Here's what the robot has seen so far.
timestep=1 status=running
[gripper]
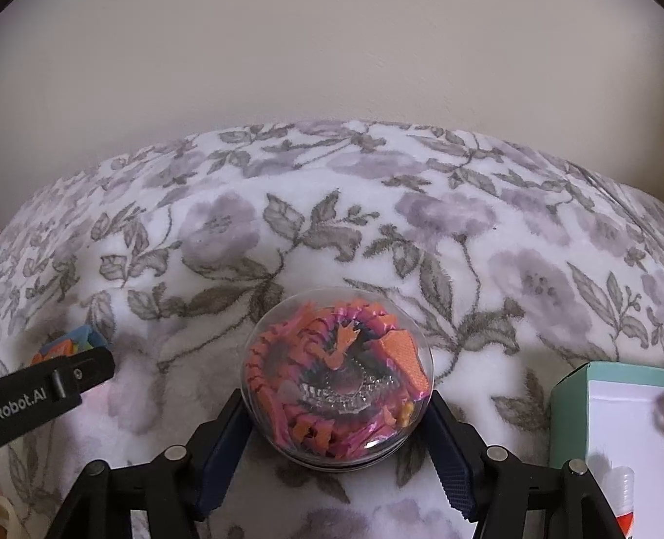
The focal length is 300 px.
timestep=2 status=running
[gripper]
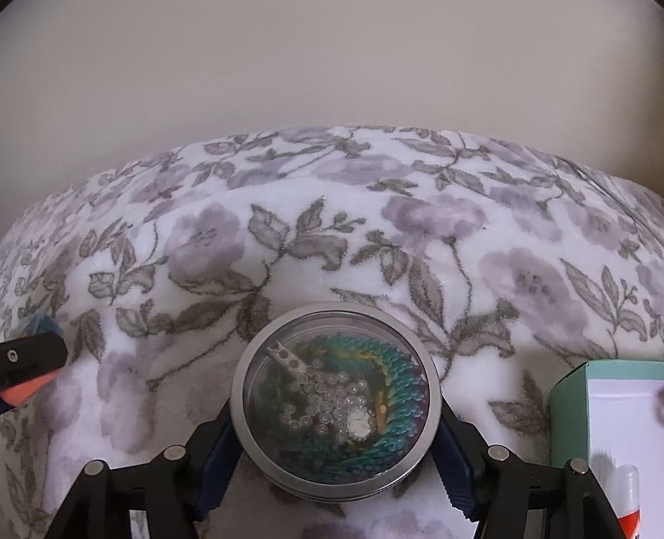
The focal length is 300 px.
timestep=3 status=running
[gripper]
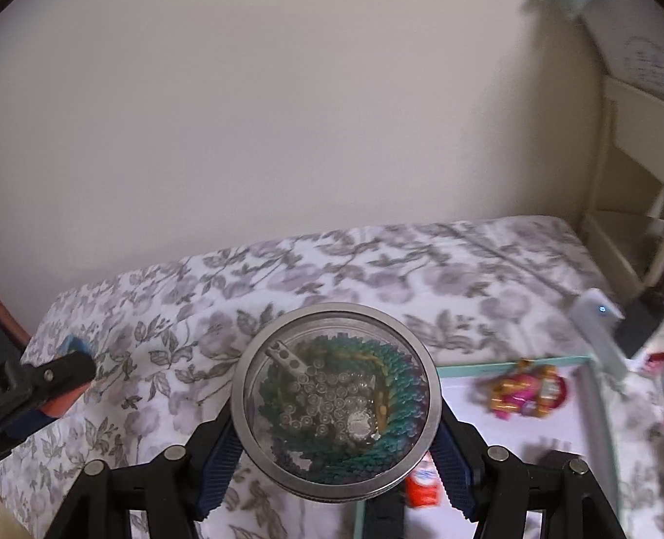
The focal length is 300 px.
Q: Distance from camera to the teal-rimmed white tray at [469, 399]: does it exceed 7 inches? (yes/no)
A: Yes
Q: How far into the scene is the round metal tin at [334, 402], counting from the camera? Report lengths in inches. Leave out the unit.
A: 3.5
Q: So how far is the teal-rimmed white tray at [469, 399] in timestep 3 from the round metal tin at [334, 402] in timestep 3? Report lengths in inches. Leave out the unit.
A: 8.3
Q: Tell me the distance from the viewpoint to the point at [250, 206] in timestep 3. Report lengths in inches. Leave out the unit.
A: 19.1
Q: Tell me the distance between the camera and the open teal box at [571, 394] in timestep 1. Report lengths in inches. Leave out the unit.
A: 3.5
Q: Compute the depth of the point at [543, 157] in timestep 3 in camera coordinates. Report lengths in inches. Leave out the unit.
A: 15.2
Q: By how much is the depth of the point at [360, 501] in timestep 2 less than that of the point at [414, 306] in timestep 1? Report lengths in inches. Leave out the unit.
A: 2.3
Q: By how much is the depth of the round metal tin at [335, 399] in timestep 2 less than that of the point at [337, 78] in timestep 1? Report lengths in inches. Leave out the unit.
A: 7.7
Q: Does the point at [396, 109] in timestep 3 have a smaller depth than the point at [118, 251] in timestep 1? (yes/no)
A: No
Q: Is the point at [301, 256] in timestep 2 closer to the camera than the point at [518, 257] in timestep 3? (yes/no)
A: Yes
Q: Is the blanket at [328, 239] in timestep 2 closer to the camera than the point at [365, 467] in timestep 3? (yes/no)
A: No
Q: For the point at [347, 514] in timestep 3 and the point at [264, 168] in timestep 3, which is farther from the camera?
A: point at [264, 168] in timestep 3
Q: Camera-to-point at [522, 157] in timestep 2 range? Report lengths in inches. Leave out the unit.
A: 9.8
